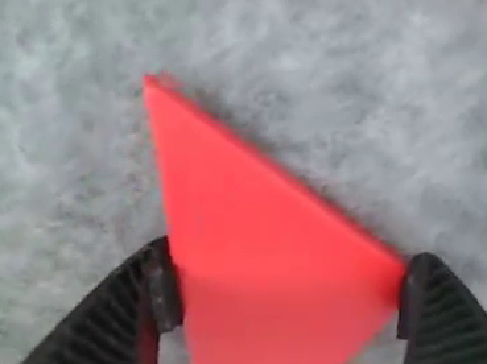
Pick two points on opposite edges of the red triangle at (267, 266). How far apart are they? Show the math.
Actual size: about 4.0 cm
Edge pixels: (181, 281), (384, 247)
Size in pixels = sqrt((384 - 181)^2 + (281 - 247)^2) = 206 px
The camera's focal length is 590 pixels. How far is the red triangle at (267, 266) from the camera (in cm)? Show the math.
Distance = focal length * actual size / size in pixels = 590 * 4.0 / 206 = 11.5 cm
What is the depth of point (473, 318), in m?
0.10
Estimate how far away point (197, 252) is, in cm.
11.2
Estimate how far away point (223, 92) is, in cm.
10.7
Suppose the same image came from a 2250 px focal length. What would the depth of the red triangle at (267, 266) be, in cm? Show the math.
Distance = focal length * actual size / size in pixels = 2250 * 4.0 / 206 = 43.7 cm
